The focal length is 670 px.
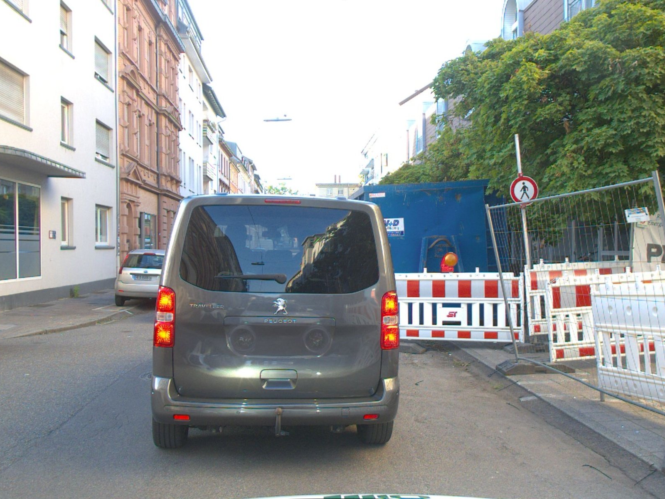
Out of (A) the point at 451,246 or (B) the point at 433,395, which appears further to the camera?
(A) the point at 451,246

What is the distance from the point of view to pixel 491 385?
7740 millimetres

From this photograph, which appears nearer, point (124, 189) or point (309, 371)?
point (309, 371)

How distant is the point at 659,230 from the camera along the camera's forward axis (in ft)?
31.7

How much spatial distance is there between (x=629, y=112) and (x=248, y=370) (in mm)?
6705

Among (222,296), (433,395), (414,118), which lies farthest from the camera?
(414,118)

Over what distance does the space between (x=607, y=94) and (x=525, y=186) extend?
1634mm

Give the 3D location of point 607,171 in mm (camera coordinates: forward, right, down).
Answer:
(8988, 3712, -1000)

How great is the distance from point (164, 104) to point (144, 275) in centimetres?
1845

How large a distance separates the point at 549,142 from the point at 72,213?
50.4 feet

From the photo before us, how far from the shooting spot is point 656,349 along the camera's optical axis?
230 inches

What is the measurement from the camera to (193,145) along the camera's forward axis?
44604 mm

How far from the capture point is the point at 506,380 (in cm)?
781

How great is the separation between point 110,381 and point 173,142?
29.4m

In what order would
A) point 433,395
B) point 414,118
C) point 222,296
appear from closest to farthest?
point 222,296 < point 433,395 < point 414,118

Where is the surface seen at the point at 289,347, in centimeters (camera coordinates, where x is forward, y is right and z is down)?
(468, -30, 65)

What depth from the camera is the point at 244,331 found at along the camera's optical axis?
4.69 m

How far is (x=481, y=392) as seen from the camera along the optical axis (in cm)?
739

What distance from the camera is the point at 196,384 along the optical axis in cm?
464

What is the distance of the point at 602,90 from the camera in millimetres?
9212

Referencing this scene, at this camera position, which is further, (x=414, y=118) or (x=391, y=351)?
(x=414, y=118)

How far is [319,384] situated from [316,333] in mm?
333

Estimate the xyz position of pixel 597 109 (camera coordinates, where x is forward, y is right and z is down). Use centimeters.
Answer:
(923, 366, -184)
